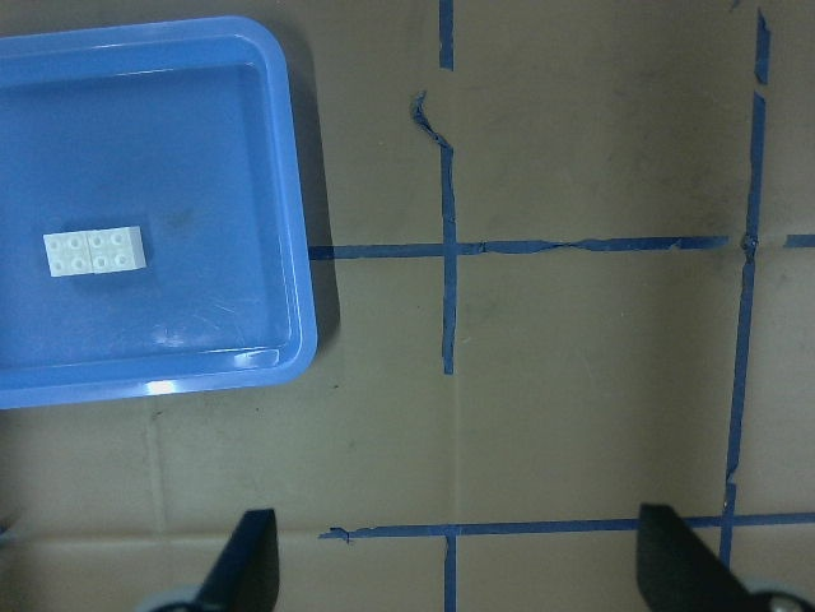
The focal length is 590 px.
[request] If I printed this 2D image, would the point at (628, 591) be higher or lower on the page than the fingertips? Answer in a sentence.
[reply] In the 2D image, the point at (628, 591) appears lower than the fingertips.
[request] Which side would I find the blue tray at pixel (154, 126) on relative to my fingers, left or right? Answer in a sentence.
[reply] I'd say left.
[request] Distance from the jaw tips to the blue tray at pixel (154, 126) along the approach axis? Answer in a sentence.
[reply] I'd say 12.0 in.
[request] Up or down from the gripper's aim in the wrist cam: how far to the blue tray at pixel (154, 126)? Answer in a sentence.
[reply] Shift 6.6 in up to line up.
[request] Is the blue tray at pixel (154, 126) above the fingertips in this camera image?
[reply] Yes.
